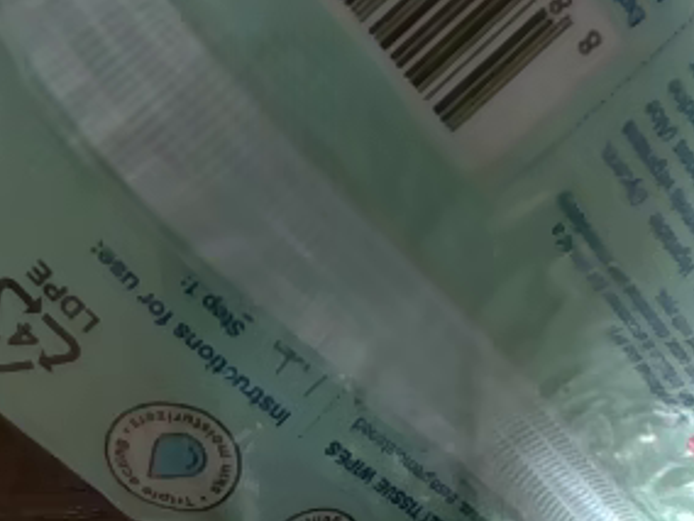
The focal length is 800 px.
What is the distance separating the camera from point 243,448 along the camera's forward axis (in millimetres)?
91

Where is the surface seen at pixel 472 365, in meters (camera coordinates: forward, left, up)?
(0.096, -0.015, -0.013)

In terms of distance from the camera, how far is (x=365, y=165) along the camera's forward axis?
0.293ft

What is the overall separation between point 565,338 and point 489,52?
0.117 feet

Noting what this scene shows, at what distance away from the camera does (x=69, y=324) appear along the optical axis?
0.279 feet

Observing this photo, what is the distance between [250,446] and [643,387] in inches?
1.99

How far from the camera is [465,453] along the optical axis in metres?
0.097

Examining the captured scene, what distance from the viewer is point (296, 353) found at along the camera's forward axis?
0.090 m

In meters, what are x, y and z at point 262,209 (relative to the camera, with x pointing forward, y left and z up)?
(0.087, 0.009, 0.005)

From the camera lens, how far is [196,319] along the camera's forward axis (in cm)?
8.7

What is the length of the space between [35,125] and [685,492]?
0.093 meters

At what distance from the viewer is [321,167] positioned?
3.47 inches

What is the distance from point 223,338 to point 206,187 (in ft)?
0.055

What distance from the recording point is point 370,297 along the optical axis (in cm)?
9.2

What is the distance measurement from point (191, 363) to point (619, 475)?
58 mm

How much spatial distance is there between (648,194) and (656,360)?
0.021 m

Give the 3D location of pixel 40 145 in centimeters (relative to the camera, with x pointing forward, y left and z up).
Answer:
(8.0, 3.1, 1.1)

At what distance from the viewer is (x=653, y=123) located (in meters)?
0.095
